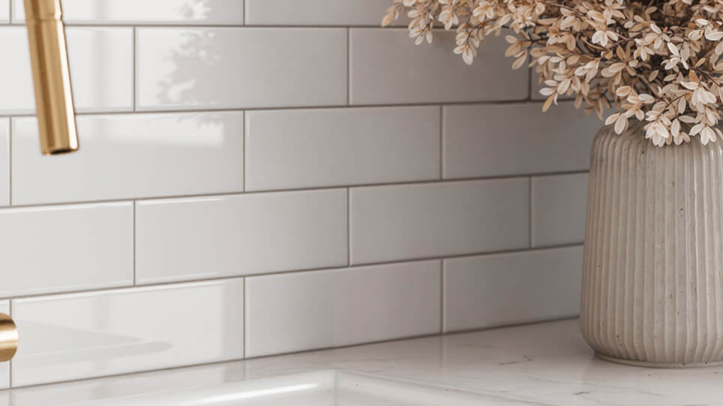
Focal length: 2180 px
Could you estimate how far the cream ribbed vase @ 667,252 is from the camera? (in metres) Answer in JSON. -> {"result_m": 1.8}
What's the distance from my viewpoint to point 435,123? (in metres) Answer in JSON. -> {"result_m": 2.0}
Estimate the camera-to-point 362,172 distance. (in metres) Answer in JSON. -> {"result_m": 2.0}
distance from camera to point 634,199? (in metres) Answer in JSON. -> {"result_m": 1.8}
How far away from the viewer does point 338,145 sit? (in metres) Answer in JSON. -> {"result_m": 1.9}
